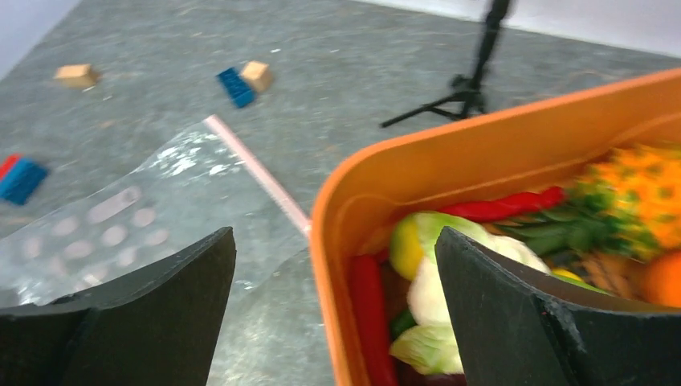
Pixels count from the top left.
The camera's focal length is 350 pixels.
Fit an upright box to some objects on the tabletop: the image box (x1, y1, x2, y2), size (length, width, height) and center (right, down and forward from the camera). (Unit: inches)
wooden block: [240, 61, 273, 92]; [1.4, 1.4, 1.2]; [-4.9, -6.9, 20.7] in
blue block: [217, 68, 256, 109]; [2.6, 1.3, 0.9]; [-6.2, -6.2, 20.7] in

